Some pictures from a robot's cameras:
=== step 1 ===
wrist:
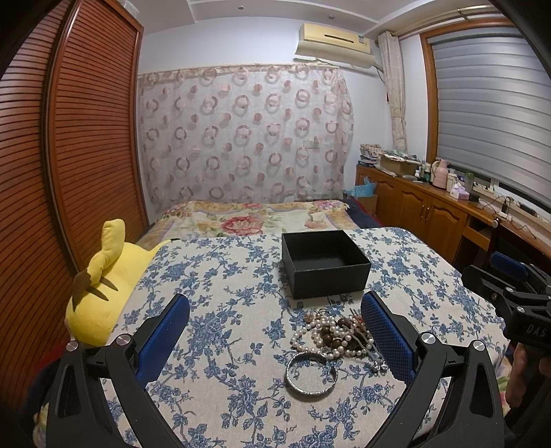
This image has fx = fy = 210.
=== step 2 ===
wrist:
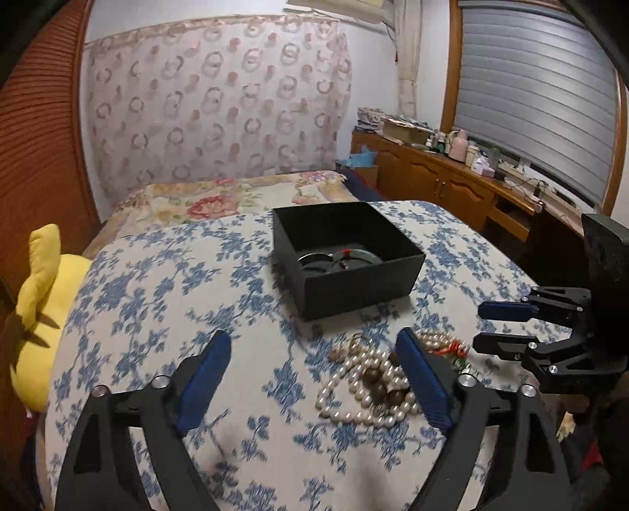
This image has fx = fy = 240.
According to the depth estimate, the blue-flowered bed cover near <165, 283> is 0.24 m from the camera.
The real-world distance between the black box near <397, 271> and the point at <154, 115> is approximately 2.10 m.
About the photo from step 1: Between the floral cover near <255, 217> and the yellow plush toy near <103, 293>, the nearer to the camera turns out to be the yellow plush toy.
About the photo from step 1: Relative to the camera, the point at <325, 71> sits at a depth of 1.75 m.
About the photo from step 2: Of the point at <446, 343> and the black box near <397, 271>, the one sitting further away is the black box near <397, 271>.
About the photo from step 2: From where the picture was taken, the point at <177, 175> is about 1.70 m away.
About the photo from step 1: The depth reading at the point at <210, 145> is 1.96 m.
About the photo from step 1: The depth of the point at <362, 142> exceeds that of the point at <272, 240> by 1.67 m.
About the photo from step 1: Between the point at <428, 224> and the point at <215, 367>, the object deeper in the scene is the point at <428, 224>.
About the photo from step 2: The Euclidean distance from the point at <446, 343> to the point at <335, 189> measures 1.18 m.
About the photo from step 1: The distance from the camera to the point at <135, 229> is 1.10 m.
